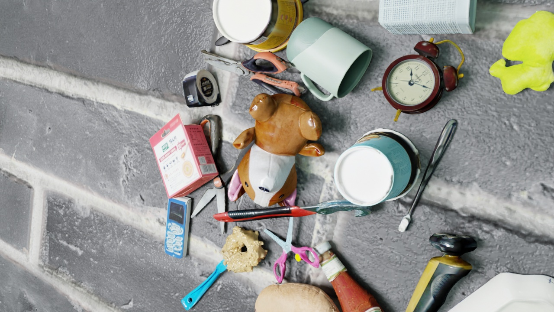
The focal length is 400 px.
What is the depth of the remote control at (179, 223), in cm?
79.7
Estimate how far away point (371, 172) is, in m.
0.501
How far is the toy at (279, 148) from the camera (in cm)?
63.1
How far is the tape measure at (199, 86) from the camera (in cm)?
71.5
